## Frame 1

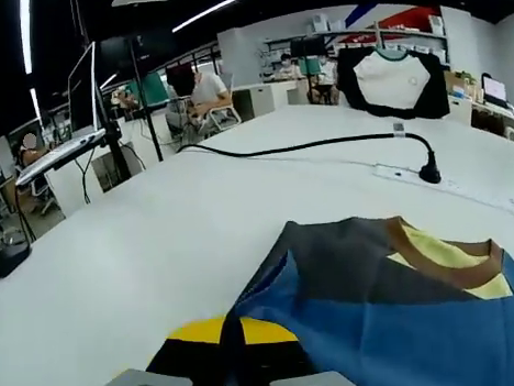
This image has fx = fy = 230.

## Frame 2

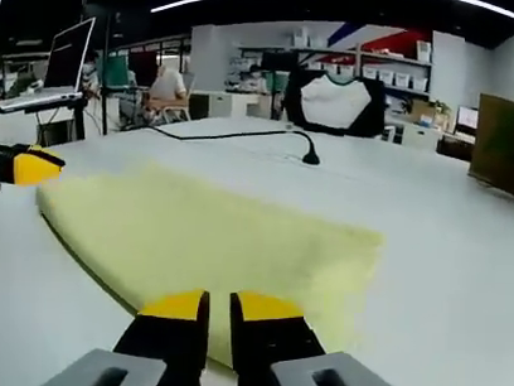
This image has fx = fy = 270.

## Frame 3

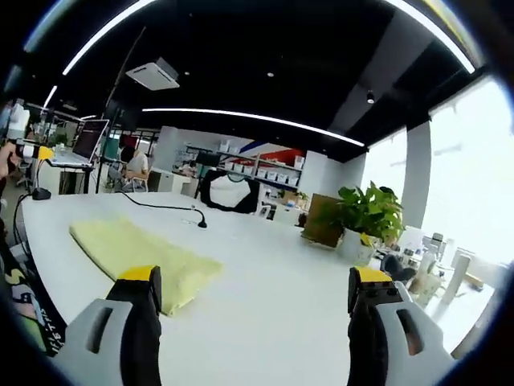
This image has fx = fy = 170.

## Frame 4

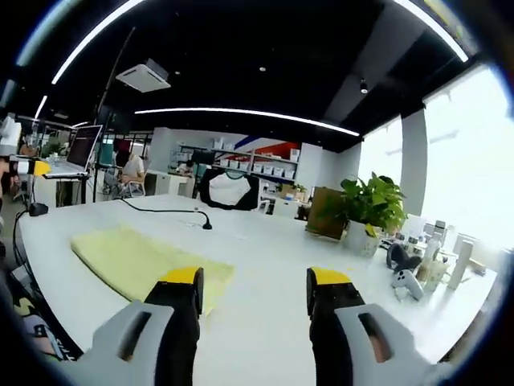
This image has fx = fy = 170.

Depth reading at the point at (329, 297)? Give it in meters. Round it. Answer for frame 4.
I'd estimate 0.07 m.

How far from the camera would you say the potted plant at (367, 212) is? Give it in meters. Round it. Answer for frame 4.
Estimated at 0.59 m.

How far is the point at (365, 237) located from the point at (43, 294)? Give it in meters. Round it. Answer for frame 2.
My estimate is 0.31 m.

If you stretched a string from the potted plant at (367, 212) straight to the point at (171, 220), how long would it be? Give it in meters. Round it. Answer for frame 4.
roughly 0.81 m

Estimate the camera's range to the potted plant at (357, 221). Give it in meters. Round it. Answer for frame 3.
It's 0.60 m away.

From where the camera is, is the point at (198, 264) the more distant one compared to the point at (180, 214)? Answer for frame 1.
no

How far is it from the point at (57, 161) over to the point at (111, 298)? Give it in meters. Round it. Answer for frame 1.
Just about 0.43 m.

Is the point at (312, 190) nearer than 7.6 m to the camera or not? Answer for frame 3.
yes

